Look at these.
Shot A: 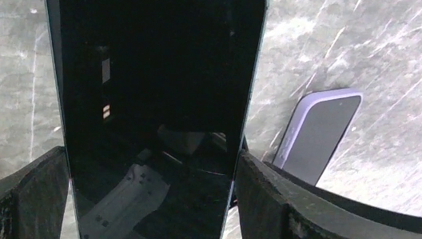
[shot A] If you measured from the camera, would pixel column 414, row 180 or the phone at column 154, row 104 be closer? phone at column 154, row 104
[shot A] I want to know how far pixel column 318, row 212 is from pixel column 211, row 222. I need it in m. 0.089
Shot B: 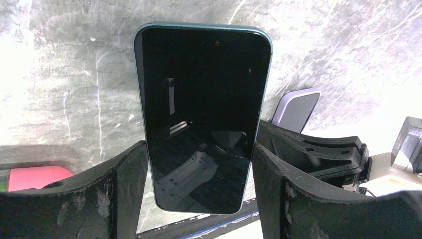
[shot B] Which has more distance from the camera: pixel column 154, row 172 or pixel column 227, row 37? pixel column 154, row 172
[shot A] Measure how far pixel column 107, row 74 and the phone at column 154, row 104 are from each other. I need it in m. 0.021
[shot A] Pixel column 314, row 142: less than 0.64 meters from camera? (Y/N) Y
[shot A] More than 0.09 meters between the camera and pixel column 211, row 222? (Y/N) Y
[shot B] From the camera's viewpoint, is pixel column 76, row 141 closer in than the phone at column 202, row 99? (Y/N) N
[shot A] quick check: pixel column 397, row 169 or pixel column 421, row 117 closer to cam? pixel column 421, row 117
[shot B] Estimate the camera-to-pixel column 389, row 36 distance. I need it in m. 0.341
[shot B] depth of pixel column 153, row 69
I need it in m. 0.115
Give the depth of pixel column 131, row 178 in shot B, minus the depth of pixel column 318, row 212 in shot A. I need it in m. 0.023
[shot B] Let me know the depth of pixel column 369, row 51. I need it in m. 0.339
